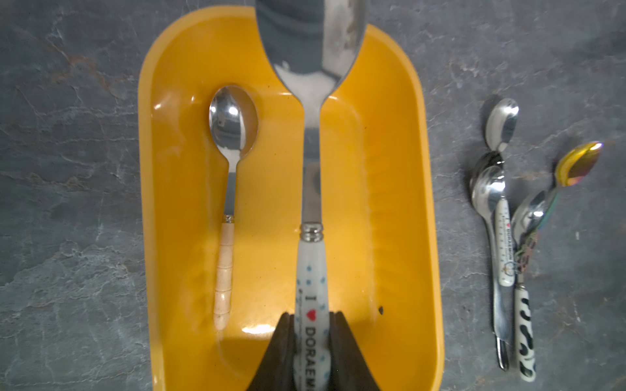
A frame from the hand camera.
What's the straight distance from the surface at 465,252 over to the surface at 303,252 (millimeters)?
226 mm
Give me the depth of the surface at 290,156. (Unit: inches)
7.3 in
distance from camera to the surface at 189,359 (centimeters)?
13.5 cm
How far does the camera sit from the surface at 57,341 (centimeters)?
15.3 cm
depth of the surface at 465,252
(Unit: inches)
8.9 in
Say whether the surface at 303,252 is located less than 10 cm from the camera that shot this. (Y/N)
Y
